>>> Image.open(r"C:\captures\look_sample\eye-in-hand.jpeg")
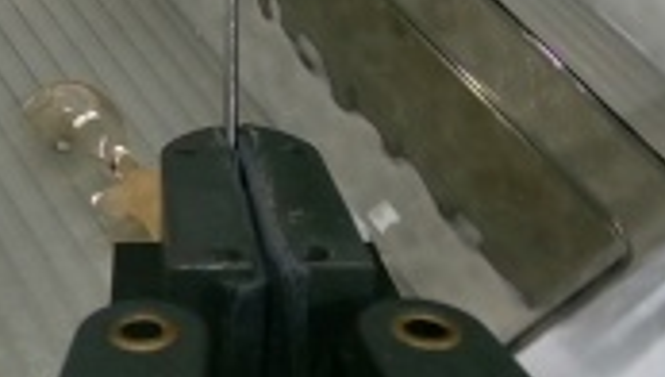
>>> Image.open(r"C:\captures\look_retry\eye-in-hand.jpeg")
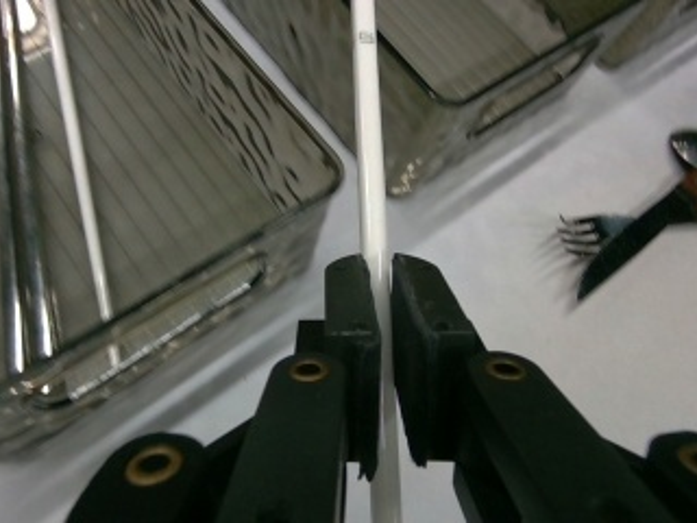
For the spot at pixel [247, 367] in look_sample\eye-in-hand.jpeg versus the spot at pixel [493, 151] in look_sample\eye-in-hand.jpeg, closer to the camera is the spot at pixel [247, 367] in look_sample\eye-in-hand.jpeg.
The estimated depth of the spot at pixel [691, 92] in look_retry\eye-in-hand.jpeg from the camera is thirty-one centimetres.
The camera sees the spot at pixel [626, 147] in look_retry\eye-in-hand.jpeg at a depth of twenty-nine centimetres.
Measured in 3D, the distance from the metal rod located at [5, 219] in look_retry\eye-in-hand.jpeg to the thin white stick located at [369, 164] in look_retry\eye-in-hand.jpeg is nineteen centimetres.
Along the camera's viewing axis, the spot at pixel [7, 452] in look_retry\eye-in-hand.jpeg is sixteen centimetres out.
